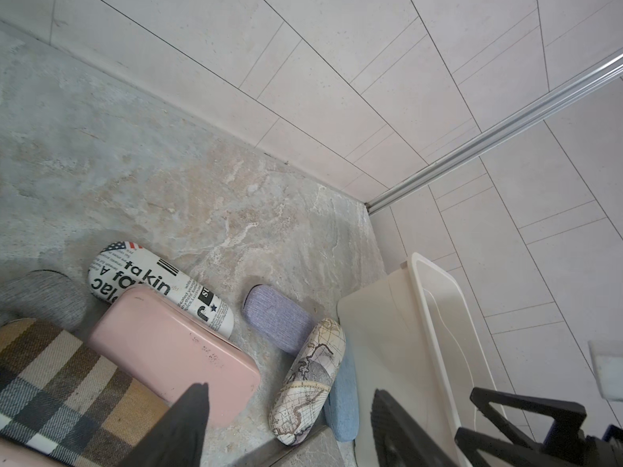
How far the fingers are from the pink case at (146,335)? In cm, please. approx 19.2 cm
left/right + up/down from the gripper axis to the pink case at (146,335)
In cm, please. Shift 12.9 cm to the left and 8.7 cm down.
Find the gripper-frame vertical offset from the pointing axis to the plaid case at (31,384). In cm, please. Move the gripper 6.7 cm down.
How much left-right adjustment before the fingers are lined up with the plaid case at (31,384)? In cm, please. That's 16.9 cm to the left.
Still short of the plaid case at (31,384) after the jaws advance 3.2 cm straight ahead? yes
